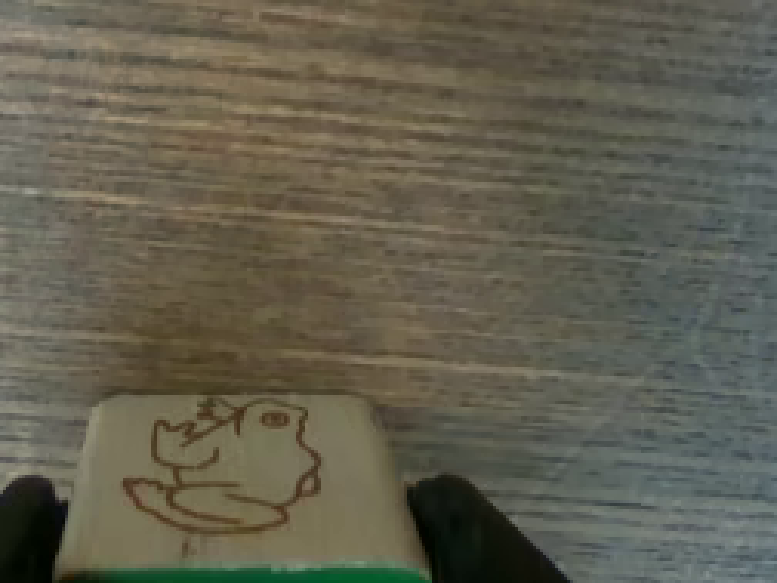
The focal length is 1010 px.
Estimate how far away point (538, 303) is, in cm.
10.4
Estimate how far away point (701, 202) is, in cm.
10.2
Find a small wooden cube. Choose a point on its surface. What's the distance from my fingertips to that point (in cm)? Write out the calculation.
Where the fingertips would meet: at (239, 529), depth ≈ 9.5 cm
Small wooden cube: at (242, 575), depth ≈ 7.6 cm
Ahead = object depth − fingertip depth = 7.6 − 9.5 = -1.9 cm
Right of the fingertips ≈ 0.0 cm
Down from the fingertips ≈ -0.3 cm
Distance = √(ahead² + right² + down²) = √((-1.9)² + 0.0² + (-0.3)²) = 1.9 cm
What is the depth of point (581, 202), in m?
0.10
